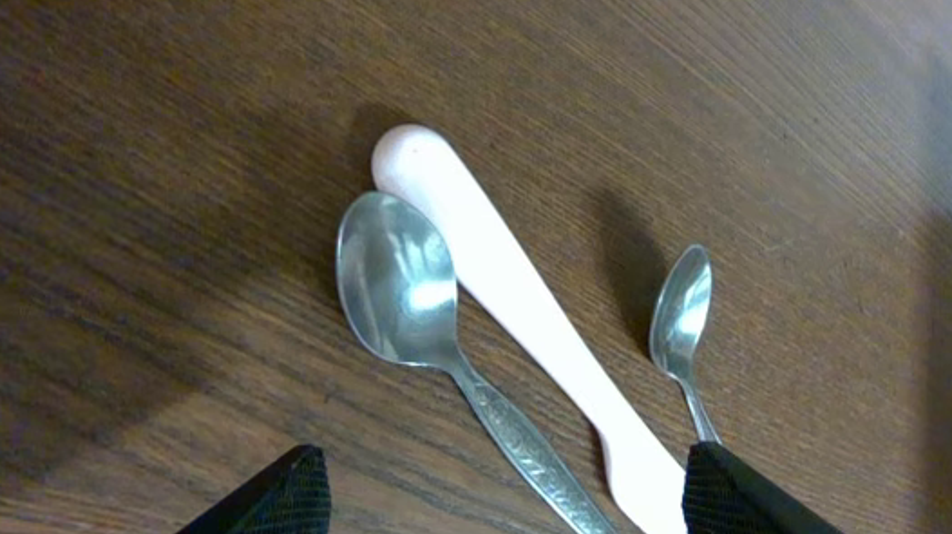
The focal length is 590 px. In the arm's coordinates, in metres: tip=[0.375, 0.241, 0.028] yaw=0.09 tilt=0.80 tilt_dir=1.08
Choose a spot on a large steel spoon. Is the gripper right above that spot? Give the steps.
Large steel spoon: at (428, 323)
Going straight down, the gripper lands at: (411, 448)
Offset right in the picture ~ 0.000 m
Offset up in the picture ~ 0.028 m
Picture right, in the arm's axes = (cos(yaw), sin(yaw)) = (cos(0.09), sin(0.09)) = (0.996, 0.090)
Picture up, in the arm's axes = (-sin(yaw), cos(yaw)) = (-0.090, 0.996)
Move = offset right * picture right + offset up * picture up = 0.000 * (0.996, 0.090) + 0.028 * (-0.090, 0.996) = (-0.003, 0.028) m
New position = tip + move = (0.375, 0.241) + (-0.003, 0.028) = (0.372, 0.269) m
Length of the move = sqrt((-0.003)**2 + 0.028**2) = 0.028 m
Lined up (within 0.02 m)? 0.028 >= 0.02, so no
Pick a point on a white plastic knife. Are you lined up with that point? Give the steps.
White plastic knife: at (527, 323)
Going straight down, the gripper lands at: (411, 448)
Offset right in the picture ~ 0.029 m
Offset up in the picture ~ 0.030 m
Picture right, in the arm's axes = (cos(yaw), sin(yaw)) = (cos(0.09), sin(0.09)) = (0.996, 0.090)
Picture up, in the arm's axes = (-sin(yaw), cos(yaw)) = (-0.090, 0.996)
Move = offset right * picture right + offset up * picture up = 0.029 * (0.996, 0.090) + 0.030 * (-0.090, 0.996) = (0.026, 0.032) m
New position = tip + move = (0.375, 0.241) + (0.026, 0.032) = (0.401, 0.273) m
Length of the move = sqrt(0.026**2 + 0.032**2) = 0.041 m
Lined up (within 0.02 m)? 0.041 >= 0.02, so no
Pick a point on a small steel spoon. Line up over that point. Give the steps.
Small steel spoon: at (685, 323)
Going straight down, the gripper lands at: (411, 448)
Offset right in the picture ~ 0.078 m
Offset up in the picture ~ 0.032 m
Picture right, in the arm's axes = (cos(yaw), sin(yaw)) = (cos(0.09), sin(0.09)) = (0.996, 0.090)
Picture up, in the arm's axes = (-sin(yaw), cos(yaw)) = (-0.090, 0.996)
Move = offset right * picture right + offset up * picture up = 0.078 * (0.996, 0.090) + 0.032 * (-0.090, 0.996) = (0.075, 0.039) m
New position = tip + move = (0.375, 0.241) + (0.075, 0.039) = (0.450, 0.280) m
Length of the move = sqrt(0.075**2 + 0.039**2) = 0.085 m
Lined up already (within 0.02 m)? 0.085 >= 0.02, so no
